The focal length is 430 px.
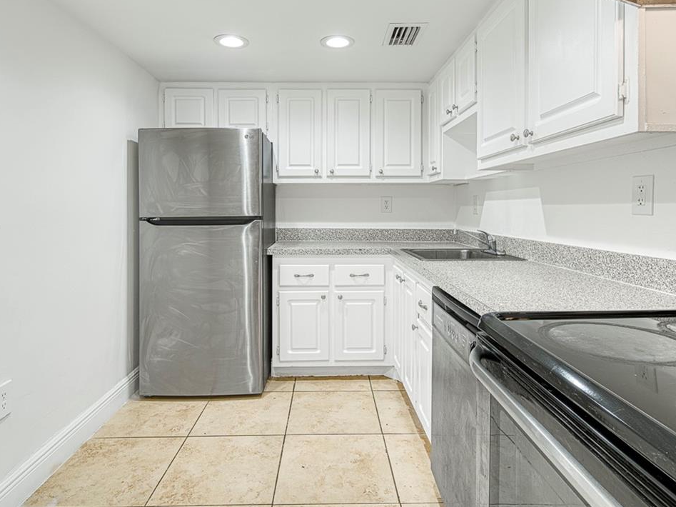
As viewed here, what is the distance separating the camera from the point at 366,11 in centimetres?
202

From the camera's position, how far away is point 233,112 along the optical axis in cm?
311

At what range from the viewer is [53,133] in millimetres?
1957

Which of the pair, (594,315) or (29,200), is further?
(29,200)

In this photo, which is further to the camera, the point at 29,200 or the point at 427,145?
the point at 427,145

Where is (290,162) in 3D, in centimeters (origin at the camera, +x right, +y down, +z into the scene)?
(-35, -70, 317)

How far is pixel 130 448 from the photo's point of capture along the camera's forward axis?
7.27 feet

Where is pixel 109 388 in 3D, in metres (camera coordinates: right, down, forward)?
(-1.32, 0.77, 2.54)

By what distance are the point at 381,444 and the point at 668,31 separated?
1999 mm

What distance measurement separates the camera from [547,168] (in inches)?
79.2

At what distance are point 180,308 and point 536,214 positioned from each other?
6.95ft

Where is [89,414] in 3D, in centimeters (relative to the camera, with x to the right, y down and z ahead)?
(-130, 83, 230)

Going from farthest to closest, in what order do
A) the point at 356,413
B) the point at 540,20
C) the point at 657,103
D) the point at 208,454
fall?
1. the point at 356,413
2. the point at 208,454
3. the point at 540,20
4. the point at 657,103

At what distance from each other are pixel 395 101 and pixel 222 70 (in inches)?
50.1

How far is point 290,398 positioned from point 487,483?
178 cm

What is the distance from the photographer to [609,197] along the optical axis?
1589 mm

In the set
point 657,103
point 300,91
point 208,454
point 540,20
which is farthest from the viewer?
point 300,91

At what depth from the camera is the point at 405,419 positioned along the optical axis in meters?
2.45

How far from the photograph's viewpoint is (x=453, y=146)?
2.80m

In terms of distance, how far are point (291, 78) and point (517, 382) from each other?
2761 millimetres

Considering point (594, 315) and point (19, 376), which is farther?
point (19, 376)

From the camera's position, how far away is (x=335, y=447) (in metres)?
2.18

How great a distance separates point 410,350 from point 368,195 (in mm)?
1530
